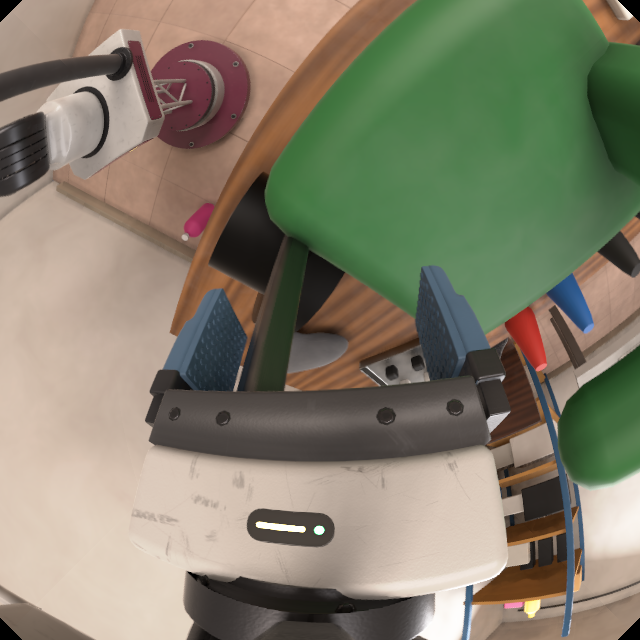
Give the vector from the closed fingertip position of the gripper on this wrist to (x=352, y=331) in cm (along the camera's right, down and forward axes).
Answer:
(8.5, 3.8, 56.9)

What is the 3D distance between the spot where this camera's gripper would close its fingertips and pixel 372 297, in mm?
492

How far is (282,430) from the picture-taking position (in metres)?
0.061

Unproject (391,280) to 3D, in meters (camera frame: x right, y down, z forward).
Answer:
(0.056, -0.031, 0.201)

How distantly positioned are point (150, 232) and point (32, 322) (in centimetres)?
88.9

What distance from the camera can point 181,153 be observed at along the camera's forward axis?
3.369ft

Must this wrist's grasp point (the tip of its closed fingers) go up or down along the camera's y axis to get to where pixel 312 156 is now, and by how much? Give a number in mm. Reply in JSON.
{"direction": "up", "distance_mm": 92}

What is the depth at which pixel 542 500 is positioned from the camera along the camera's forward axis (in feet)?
4.138

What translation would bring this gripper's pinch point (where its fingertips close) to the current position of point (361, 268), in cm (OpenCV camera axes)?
(3.0, -3.2, 6.7)

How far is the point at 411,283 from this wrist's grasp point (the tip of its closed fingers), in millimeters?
101

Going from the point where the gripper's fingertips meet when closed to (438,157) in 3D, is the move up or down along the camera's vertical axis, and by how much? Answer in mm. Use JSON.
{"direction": "up", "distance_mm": 90}

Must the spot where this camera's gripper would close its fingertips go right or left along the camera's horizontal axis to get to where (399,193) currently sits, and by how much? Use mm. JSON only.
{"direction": "right", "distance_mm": 48}

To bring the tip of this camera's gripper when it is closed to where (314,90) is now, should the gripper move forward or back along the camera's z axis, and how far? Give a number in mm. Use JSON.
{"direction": "forward", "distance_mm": 164}

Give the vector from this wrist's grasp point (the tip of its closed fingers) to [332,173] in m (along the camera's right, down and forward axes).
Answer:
(0.006, -0.082, 0.012)

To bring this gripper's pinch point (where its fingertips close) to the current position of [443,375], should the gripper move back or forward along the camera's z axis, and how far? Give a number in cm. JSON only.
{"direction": "back", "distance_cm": 4.0}

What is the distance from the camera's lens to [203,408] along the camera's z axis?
0.069 meters

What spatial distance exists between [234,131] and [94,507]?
66.72 inches

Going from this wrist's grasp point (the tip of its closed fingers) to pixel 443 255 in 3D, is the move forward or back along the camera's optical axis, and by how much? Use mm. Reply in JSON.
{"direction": "forward", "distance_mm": 46}

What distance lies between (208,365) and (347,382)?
0.837 metres

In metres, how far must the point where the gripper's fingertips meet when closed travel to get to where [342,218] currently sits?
0.069
